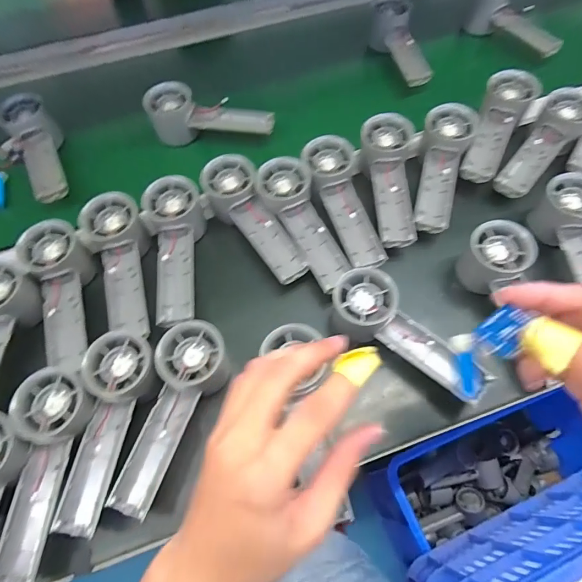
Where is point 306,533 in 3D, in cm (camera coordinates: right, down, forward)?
(0.8, 12.2, 19.7)

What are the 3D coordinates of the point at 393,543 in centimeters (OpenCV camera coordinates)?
(24.1, 59.6, 92.4)

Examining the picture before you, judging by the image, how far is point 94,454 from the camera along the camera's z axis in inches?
12.84

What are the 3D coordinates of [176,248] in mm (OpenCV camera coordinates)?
(-121, -44, 414)

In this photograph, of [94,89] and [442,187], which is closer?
[442,187]

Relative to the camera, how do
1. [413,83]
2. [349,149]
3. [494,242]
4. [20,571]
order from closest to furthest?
[20,571]
[494,242]
[349,149]
[413,83]

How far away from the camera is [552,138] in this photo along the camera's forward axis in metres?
0.46

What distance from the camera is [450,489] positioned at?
82.1 centimetres

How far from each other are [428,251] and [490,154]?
5.96 inches

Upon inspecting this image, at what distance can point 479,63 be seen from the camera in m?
0.63

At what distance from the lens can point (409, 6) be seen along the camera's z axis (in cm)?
55.8

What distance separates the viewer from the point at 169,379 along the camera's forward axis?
0.34 m

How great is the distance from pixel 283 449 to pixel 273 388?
30 millimetres

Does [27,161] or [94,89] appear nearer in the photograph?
[27,161]

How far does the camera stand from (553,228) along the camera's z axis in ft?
1.34

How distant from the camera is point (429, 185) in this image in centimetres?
44.2

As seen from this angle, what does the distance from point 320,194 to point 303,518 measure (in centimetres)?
32.8

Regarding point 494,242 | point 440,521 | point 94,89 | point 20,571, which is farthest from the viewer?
point 94,89

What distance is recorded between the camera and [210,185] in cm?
42.5

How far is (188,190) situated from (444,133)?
0.970ft

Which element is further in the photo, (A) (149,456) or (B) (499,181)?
(B) (499,181)

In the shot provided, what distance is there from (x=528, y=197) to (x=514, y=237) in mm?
82

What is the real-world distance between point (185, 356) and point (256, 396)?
16.3 centimetres
